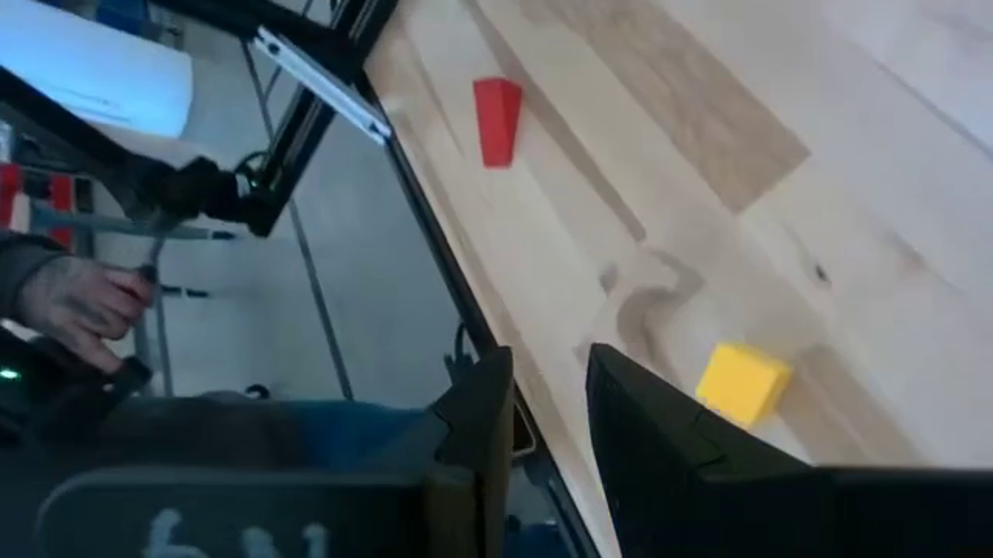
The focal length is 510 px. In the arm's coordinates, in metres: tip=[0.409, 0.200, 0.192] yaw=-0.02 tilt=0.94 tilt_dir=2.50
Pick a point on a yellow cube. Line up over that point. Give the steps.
Yellow cube: at (747, 377)
Where the gripper would land: (824, 357)
Offset right in the picture ≈ -0.024 m
Offset up in the picture ≈ -0.009 m
Picture right, in the arm's axes = (cos(yaw), sin(yaw)) = (cos(-0.02), sin(-0.02)) = (1.000, -0.020)
Picture up, in the arm's axes = (-sin(yaw), cos(yaw)) = (0.020, 1.000)
Move = offset right · picture right + offset up · picture up = -0.024 · (1.000, -0.020) + (-0.009) · (0.020, 1.000) = (-0.024, -0.009) m
Goal = tip + move = (0.409, 0.200) + (-0.024, -0.009) = (0.385, 0.191) m
Length of the move = √((-0.024)² + (-0.009)²) = 0.026 m
Lined up already (within 0.02 m)? 0.026 ≥ 0.02, so no
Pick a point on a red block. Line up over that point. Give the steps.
Red block: at (498, 92)
Where the gripper would land: (824, 357)
Offset right in the picture ≈ -0.187 m
Offset up in the picture ≈ 0.191 m
Picture right, in the arm's axes = (cos(yaw), sin(yaw)) = (cos(-0.02), sin(-0.02)) = (1.000, -0.020)
Picture up, in the arm's axes = (-sin(yaw), cos(yaw)) = (0.020, 1.000)
Move = offset right · picture right + offset up · picture up = -0.187 · (1.000, -0.020) + 0.191 · (0.020, 1.000) = (-0.183, 0.195) m
Goal = tip + move = (0.409, 0.200) + (-0.183, 0.195) = (0.226, 0.395) m
Length of the move = √((-0.183)² + 0.195²) = 0.267 m
Lined up already (within 0.02 m)? 0.267 ≥ 0.02, so no
